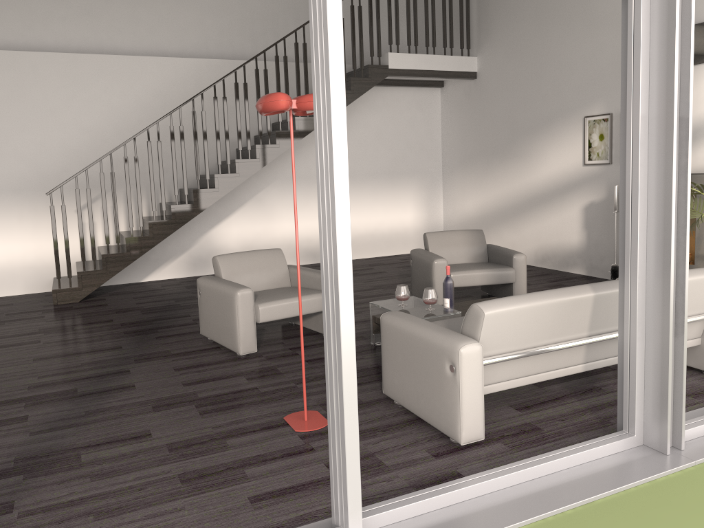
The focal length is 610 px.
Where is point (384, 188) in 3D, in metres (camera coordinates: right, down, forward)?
(0.52, -0.84, 9.74)

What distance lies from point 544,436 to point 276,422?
1437mm

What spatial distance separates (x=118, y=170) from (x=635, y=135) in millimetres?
6858

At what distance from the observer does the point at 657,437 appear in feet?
9.39

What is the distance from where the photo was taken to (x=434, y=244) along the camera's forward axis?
250 inches

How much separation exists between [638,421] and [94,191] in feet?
23.2

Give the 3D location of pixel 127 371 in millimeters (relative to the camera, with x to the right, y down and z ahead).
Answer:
(-1633, 955, 4433)

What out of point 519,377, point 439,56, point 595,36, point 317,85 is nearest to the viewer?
point 317,85

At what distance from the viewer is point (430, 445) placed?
3066mm

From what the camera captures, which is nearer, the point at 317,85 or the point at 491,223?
the point at 317,85

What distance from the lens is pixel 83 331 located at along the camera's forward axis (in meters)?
5.69

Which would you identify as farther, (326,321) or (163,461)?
(163,461)

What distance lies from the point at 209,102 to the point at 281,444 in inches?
248

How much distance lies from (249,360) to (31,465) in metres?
1.77

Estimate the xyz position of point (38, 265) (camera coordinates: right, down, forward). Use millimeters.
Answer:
(-3976, 321, 7735)

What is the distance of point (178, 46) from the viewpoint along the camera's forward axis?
917 cm

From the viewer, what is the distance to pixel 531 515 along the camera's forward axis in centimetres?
238

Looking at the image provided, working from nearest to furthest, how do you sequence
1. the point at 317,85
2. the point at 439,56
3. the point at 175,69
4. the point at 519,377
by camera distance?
the point at 317,85 → the point at 519,377 → the point at 175,69 → the point at 439,56

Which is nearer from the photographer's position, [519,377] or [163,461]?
[163,461]

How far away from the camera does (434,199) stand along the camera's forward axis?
10.1 metres

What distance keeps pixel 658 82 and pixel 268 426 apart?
260 cm

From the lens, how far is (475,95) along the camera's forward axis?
9.19 metres

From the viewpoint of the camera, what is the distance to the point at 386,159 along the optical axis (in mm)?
9704
